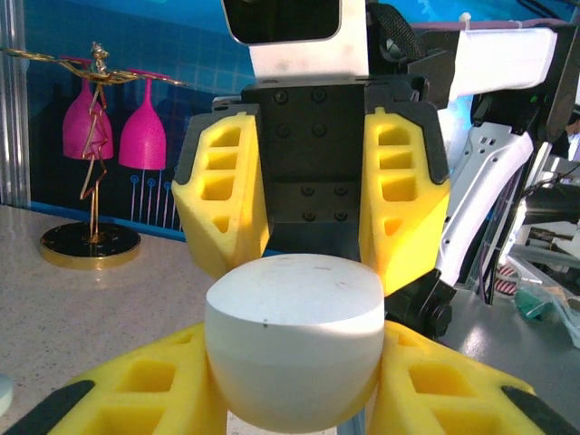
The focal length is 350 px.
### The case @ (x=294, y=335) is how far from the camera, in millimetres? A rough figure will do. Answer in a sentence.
I'd estimate 62 mm.

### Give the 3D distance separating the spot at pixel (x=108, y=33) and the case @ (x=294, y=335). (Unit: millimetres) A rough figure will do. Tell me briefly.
Around 794 mm.

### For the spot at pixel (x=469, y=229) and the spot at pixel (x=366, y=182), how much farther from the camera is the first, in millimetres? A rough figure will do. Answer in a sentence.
My estimate is 295 mm.

